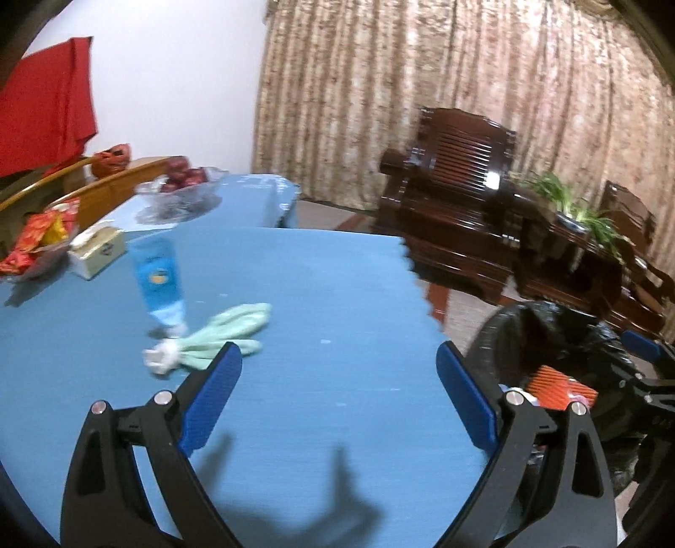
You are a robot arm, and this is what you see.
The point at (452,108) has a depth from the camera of 1.44 metres.
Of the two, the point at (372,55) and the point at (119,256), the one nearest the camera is the point at (119,256).
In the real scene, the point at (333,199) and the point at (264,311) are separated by 2.11 metres, point to point.
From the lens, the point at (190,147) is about 1.58 metres away.
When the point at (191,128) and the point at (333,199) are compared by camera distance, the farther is the point at (333,199).
